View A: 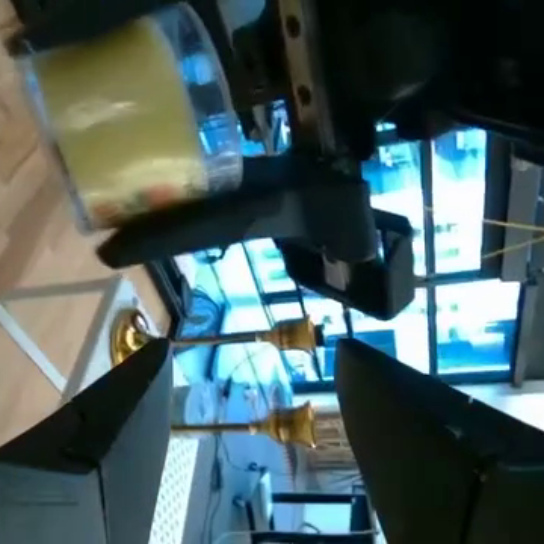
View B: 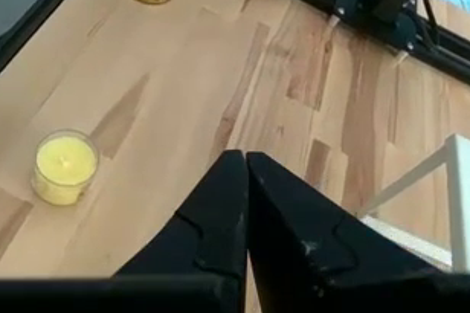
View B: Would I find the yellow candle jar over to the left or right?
left
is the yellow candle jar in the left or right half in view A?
left
